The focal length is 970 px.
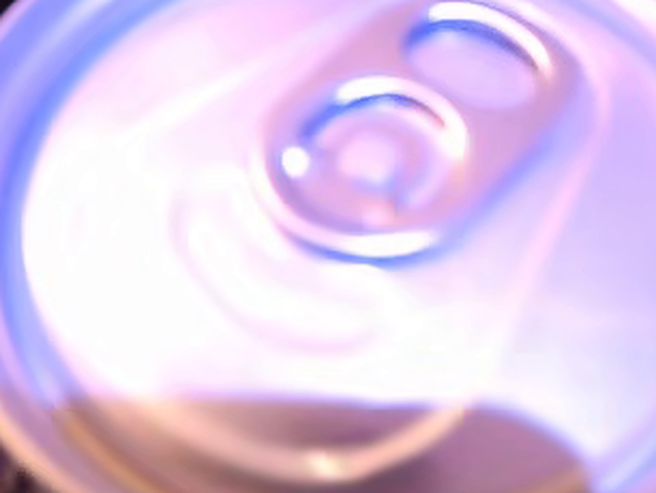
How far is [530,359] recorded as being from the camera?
0.077m

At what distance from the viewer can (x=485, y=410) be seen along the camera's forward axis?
0.242ft

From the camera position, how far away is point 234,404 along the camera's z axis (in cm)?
7.2

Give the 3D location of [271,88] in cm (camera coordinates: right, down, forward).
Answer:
(-0.5, -1.5, 9.2)

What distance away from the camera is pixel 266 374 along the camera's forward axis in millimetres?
74

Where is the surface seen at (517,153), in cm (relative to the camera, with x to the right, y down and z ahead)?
(1.7, -0.9, 8.8)

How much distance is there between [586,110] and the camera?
0.091m

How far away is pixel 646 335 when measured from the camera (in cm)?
7.7

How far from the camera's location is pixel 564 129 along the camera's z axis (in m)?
0.089

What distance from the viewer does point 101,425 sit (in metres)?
0.069

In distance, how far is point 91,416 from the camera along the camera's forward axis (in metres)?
0.069

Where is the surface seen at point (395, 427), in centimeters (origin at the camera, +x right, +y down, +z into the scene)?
(0.5, 1.4, 7.3)
